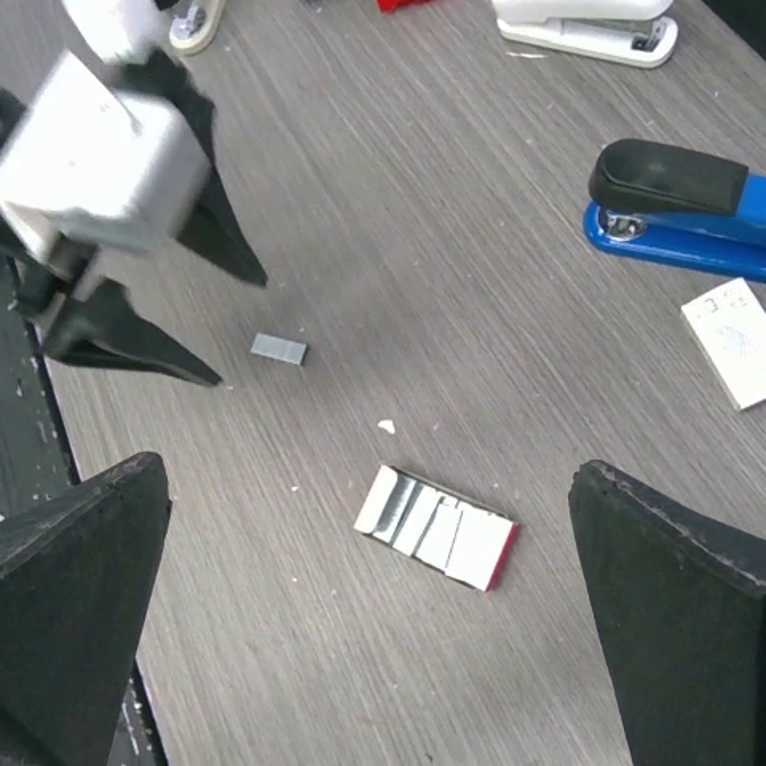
Comparing distances from the fingertips to the open box seen at 434,527 and to the stapler seen at 758,224, the shorter one belongs to the open box.
The distance separating the small white box seen at 742,343 from the fingertips is 0.24 meters.
